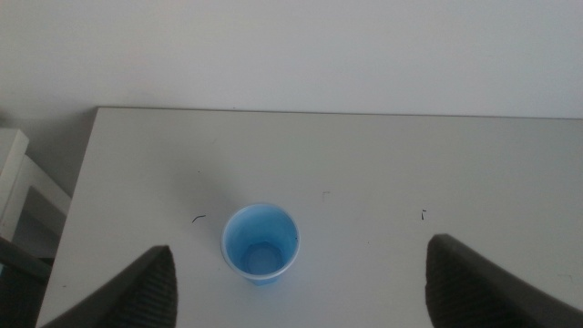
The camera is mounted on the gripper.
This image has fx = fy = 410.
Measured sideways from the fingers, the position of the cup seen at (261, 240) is 3.7 centimetres left.
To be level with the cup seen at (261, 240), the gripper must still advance 29.1 centimetres.
